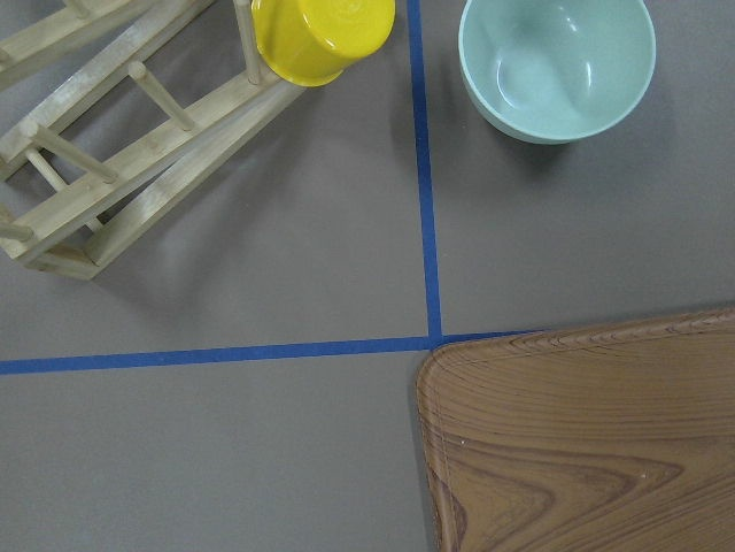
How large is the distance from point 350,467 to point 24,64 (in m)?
0.343

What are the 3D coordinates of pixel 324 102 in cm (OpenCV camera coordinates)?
(-3.4, -13.6, 41.3)

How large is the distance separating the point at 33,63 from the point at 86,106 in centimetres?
6.7

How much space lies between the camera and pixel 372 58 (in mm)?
416

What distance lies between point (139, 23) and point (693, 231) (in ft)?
1.468

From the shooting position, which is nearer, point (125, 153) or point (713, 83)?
point (125, 153)

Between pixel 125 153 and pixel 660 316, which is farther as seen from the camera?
pixel 660 316

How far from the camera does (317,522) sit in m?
0.384

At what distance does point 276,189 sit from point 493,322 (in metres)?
0.192

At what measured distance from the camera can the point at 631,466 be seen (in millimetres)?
383

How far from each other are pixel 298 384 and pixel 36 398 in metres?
0.191

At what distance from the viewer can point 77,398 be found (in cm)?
39.0

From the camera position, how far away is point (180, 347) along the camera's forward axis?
15.52 inches

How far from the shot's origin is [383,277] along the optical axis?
40.2 centimetres

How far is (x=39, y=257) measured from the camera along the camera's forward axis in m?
0.316

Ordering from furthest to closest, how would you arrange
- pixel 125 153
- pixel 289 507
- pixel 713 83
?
pixel 713 83
pixel 289 507
pixel 125 153

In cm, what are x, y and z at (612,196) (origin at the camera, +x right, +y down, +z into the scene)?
(18.8, -6.4, 41.1)

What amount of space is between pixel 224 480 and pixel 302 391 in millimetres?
84

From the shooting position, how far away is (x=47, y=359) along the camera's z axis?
15.42 inches

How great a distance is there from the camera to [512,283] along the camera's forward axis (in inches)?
15.88

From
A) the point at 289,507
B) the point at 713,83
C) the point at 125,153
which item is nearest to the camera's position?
the point at 125,153

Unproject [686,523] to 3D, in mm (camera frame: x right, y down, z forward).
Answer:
(228, 175, 380)
